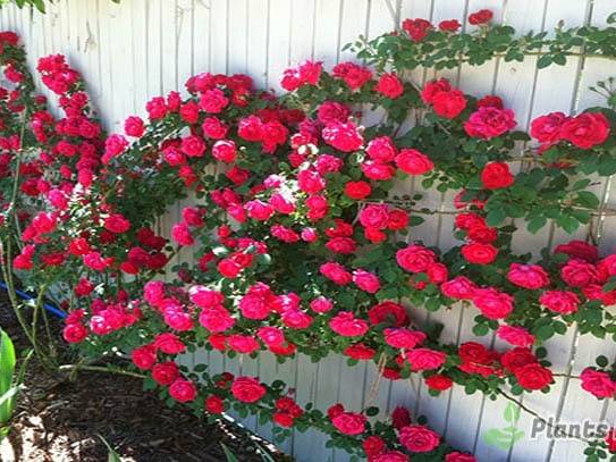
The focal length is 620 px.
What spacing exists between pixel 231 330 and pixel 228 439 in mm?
763

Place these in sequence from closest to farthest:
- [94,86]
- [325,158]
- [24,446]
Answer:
1. [325,158]
2. [24,446]
3. [94,86]

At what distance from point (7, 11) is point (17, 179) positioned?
3.98 feet

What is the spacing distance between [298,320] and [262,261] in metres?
0.24

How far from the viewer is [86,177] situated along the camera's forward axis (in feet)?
8.81

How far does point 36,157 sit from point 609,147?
3158 millimetres

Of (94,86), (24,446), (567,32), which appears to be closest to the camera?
(567,32)

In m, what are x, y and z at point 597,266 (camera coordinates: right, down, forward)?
(0.72, 0.09, 1.57)

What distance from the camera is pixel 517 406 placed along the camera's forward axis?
1865mm

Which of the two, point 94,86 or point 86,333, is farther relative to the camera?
point 94,86

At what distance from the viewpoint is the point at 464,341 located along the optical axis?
195 cm

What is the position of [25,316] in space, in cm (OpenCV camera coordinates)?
(-160, 48, 351)

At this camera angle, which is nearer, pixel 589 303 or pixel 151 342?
pixel 589 303

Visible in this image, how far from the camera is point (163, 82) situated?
2.74m

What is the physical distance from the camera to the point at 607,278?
156 cm

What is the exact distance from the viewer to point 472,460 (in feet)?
6.16

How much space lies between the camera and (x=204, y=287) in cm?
198

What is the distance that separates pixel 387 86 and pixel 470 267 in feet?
1.90

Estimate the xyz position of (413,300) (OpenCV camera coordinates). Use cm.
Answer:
(31, 20, 181)

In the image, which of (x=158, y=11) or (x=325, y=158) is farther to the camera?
(x=158, y=11)

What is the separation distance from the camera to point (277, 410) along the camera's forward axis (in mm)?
2182

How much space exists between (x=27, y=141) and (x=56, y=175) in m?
0.35

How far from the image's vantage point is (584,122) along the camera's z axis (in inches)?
56.5
